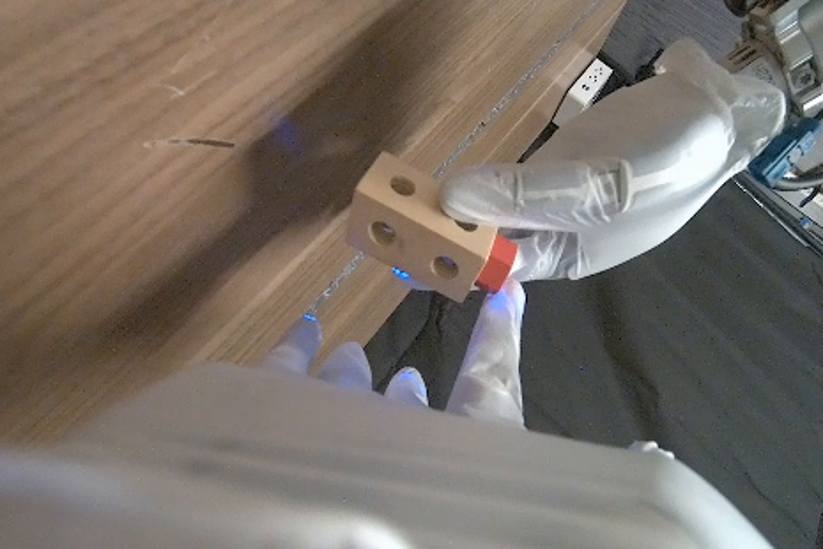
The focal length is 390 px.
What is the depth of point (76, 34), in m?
0.101
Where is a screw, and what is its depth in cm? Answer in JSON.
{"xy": [498, 262], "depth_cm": 17.5}
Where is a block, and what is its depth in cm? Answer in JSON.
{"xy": [399, 216], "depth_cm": 16.1}
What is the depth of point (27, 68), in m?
0.097
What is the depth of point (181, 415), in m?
0.065
